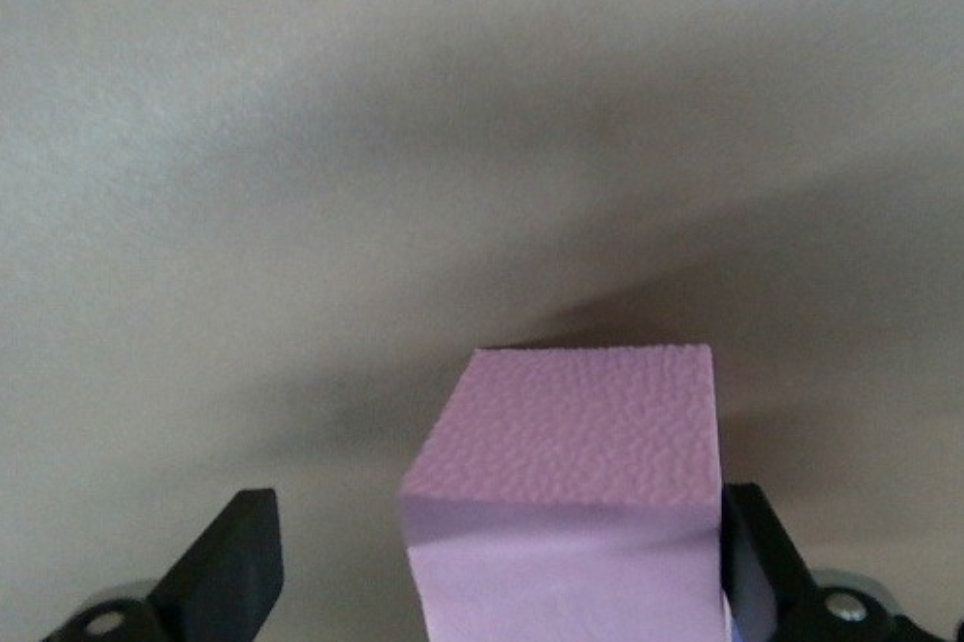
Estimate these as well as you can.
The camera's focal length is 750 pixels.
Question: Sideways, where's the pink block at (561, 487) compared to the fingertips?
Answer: I'd say 1.2 cm to the right.

